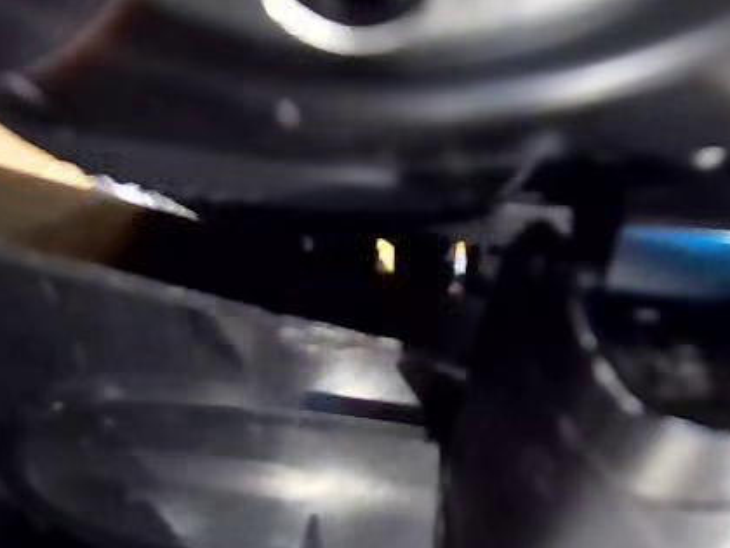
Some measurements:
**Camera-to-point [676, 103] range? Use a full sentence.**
The distance between the lens and point [676, 103] is 49 millimeters.

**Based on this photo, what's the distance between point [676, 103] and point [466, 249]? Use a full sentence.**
The straight-line distance between point [676, 103] and point [466, 249] is 50 millimeters.

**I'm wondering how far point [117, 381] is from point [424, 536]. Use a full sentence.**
Measured point to point, point [424, 536] and point [117, 381] are 67 millimeters apart.

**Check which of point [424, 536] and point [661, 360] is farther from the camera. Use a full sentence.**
Depth comparison of point [424, 536] and point [661, 360]: the farther is point [424, 536].

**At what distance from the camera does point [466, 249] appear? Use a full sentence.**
Looking through the camera, point [466, 249] is about 97 millimeters away.

